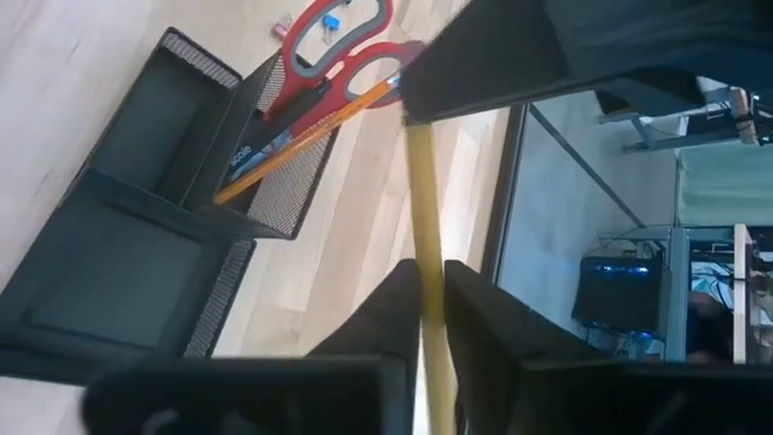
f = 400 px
Q1. Follow the gripper's pointing line: does it get within 3 cm of the yellow pencil seen at (303, 131)? Write 1 for yes and 0 for no.
A1. 0

Q2. Estimate how far from the lens the yellow pencil seen at (303, 131) is. I need it in centimetres. Round it.
A2. 25 cm.

